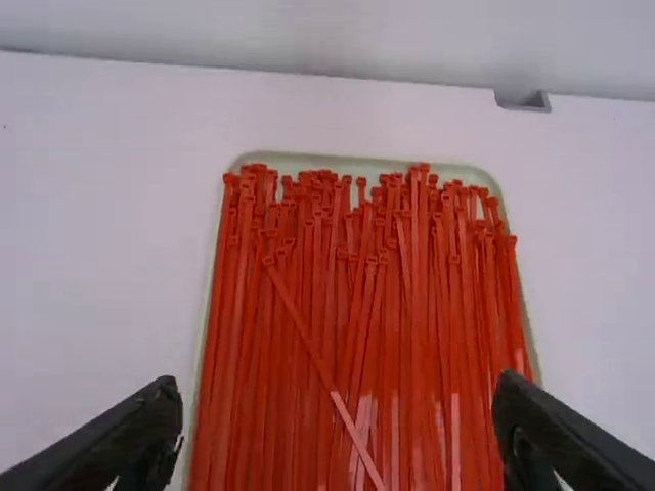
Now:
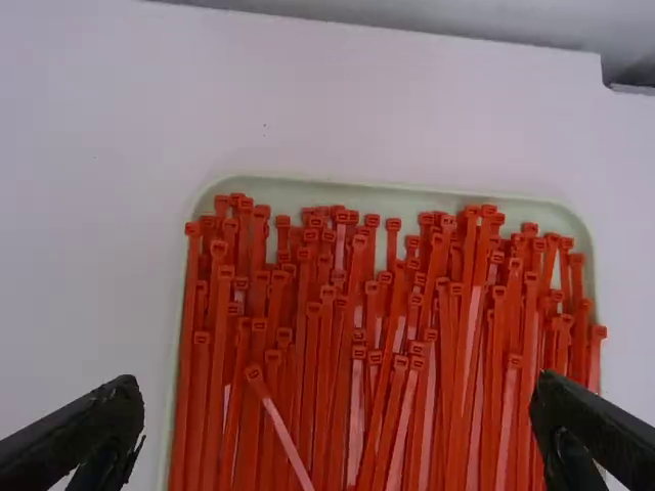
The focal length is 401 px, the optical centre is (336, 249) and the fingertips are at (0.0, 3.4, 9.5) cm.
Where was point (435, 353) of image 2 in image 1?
[396, 255]
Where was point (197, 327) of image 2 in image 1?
[229, 234]
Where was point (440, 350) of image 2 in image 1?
[400, 252]
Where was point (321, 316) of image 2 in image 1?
[314, 228]
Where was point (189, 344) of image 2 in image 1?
[224, 245]
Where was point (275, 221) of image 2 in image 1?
[282, 179]
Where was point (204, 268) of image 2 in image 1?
[234, 202]
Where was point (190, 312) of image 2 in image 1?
[225, 226]
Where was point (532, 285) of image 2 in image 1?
[462, 214]
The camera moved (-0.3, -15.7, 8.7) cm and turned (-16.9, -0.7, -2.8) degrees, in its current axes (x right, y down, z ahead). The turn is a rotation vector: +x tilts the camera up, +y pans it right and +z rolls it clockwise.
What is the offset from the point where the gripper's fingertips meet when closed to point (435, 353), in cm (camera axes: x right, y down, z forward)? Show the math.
Match in image 1: (396, 255)
Lens distortion: small
Without the rotation = (396, 255) rotated by (16.9, 0.7, 2.8) degrees = (406, 137)
Disparity in y = 137 - 353 = -216 px
Pixels from centre = 137 - 249 = -112 px
Depth = (focal length * move down - pixels from centre * move ahead) / disparity = (401 * (-15.7) - (-112) * 8.7) / (-216) = (-6295.7 - (-974.4)) / (-216) = -5321.3 / (-216) = 24.6 cm
Right of the camera = (x - centre x) * depth / focal length = (435 - 336) * 24.6 / 401 = 6.1 cm
Down from the camera = (y - centre y) * depth / focal length = (353 - 249) * 24.6 / 401 = 6.4 cm
From the fingertips = (right, down, depth) - fingertips = (6.1, 6.4, 24.6) - (0.0, 3.4, 9.5) = (6.1, 3.0, 15.1) cm
Between the fingers? no
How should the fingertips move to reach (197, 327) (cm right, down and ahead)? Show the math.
Match in image 1: (229, 234)
Lens distortion: small
Without the rotation = (229, 234) rotated by (16.9, 0.7, 2.8) degrees = (232, 105)
Disparity in y = 105 - 327 = -222 px
Pixels from centre = 105 - 249 = -144 px
Depth = (focal length * move down - pixels from centre * move ahead) / disparity = (401 * (-15.7) - (-144) * 8.7) / (-222) = (-6295.7 - (-1252.8)) / (-222) = -5042.9 / (-222) = 22.7 cm
Right of the camera = (x - centre x) * depth / focal length = (197 - 336) * 22.7 / 401 = -7.9 cm
Down from the camera = (y - centre y) * depth / focal length = (327 - 249) * 22.7 / 401 = 4.4 cm
From the fingertips = (right, down, depth) - fingertips = (-7.9, 4.4, 22.7) - (0.0, 3.4, 9.5) = (-7.9, 1.0, 13.2) cm
Between the fingers? no
